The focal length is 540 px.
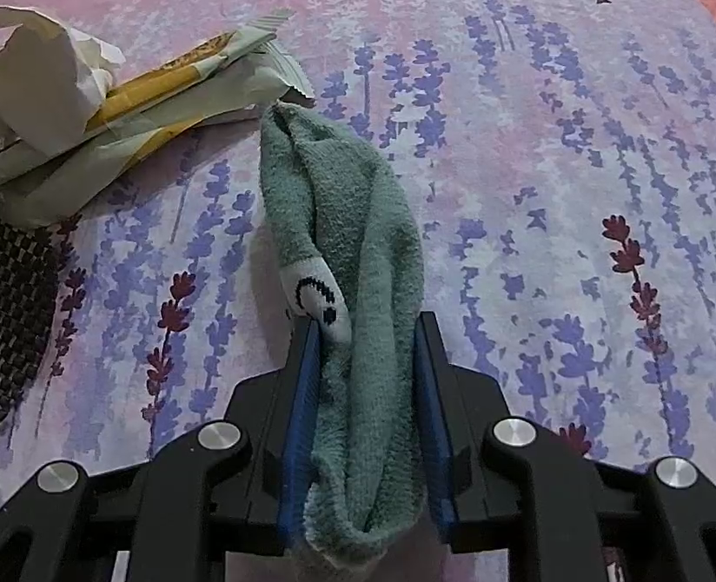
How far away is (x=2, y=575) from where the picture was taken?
2.08 inches

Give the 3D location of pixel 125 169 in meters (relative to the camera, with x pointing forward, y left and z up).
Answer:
(0.166, 0.079, 0.039)

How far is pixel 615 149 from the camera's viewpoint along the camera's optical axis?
0.157 m

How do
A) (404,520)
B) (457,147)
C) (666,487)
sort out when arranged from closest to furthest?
(666,487) < (404,520) < (457,147)

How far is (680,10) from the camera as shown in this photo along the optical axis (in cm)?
19.5

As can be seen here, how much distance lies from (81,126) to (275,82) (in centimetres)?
7.0

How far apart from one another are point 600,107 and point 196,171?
0.470 feet

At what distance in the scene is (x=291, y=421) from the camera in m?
0.085

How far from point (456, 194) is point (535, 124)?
0.136ft

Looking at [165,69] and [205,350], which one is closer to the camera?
[205,350]

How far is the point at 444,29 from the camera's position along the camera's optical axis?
0.200 metres

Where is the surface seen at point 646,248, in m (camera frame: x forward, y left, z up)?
(0.138, -0.082, 0.010)

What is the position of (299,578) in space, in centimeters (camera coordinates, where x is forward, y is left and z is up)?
(10.8, 1.3, -6.6)

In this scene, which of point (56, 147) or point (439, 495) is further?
point (56, 147)

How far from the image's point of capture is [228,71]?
0.577 ft

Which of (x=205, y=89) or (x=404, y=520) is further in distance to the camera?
(x=205, y=89)

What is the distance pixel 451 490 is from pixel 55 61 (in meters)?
0.141

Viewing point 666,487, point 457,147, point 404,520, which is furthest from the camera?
point 457,147

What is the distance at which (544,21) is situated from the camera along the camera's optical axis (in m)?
0.197

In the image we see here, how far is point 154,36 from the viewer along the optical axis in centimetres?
22.7

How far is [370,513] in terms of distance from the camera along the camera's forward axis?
0.098 metres

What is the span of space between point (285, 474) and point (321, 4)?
0.214 metres

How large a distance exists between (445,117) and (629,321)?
0.300ft
